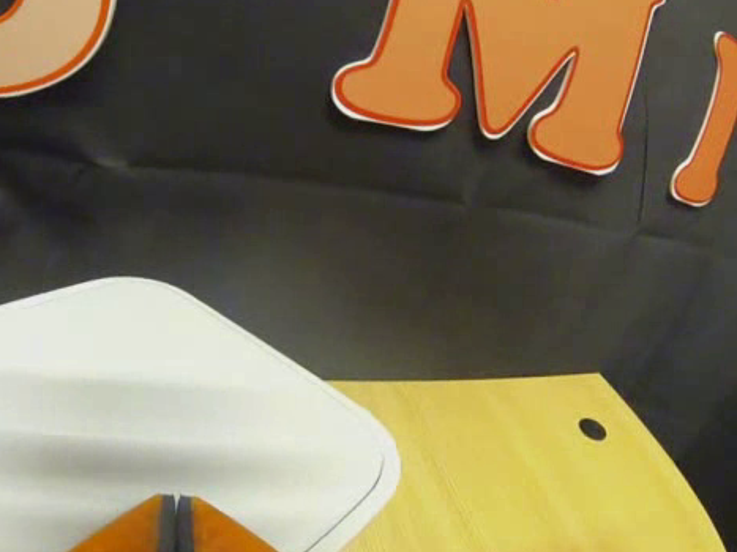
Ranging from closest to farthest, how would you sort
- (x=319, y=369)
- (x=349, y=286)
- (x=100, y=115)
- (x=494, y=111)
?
(x=100, y=115)
(x=494, y=111)
(x=349, y=286)
(x=319, y=369)

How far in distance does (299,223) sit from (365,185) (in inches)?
2.85

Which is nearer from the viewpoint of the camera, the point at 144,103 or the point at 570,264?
the point at 144,103

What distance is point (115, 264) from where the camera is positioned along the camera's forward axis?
416 mm

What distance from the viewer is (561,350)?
28.76 inches

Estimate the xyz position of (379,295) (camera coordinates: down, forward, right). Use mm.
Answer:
(23, 541, 12)

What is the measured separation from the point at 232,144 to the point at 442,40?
0.692 ft

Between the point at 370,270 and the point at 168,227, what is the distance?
8.13 inches

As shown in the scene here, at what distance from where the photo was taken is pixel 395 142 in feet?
1.429

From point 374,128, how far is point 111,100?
220 millimetres

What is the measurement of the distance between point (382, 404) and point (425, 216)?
276 millimetres

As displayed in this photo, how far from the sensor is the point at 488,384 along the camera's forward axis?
716mm

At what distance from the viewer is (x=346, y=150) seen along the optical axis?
0.425 meters

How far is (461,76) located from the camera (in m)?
0.417

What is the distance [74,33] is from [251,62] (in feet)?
0.447

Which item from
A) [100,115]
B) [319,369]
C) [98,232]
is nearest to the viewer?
[100,115]

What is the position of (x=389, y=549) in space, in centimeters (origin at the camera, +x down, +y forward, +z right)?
(29.4, 43.0, 4.6)

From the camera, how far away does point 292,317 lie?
1.713 ft

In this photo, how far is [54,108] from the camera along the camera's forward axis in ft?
1.035

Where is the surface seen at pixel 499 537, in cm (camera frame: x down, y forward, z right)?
(30.7, 47.6, 17.3)

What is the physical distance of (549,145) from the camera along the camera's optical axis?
0.492 meters

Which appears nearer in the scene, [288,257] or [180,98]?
[180,98]

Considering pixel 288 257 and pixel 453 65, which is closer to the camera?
pixel 453 65
